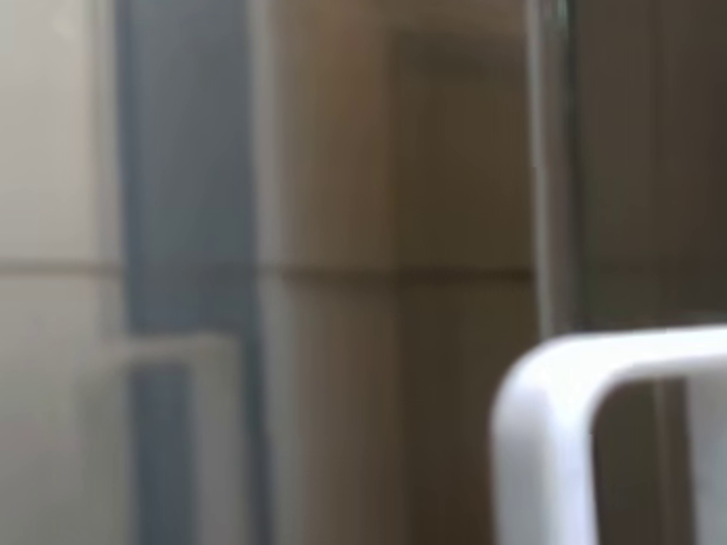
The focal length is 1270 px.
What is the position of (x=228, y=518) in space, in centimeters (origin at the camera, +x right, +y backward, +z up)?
(-3.4, -32.0, -6.2)

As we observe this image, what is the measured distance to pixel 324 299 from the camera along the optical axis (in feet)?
1.008

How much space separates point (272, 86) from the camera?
30.3 cm

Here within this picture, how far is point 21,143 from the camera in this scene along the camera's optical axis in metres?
0.318

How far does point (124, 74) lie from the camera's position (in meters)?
0.326

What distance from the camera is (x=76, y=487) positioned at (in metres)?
0.324

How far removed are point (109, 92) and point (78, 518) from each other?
0.108 meters

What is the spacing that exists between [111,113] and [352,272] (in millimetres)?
75

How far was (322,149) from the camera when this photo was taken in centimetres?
30.6

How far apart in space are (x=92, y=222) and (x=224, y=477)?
0.072 meters

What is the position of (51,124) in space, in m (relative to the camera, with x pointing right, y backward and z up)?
(-0.078, -0.321, 0.037)

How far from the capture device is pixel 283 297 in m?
0.308

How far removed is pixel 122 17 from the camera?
12.82 inches

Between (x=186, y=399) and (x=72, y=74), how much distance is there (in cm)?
8.8

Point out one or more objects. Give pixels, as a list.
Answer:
- white handle [567, 456]
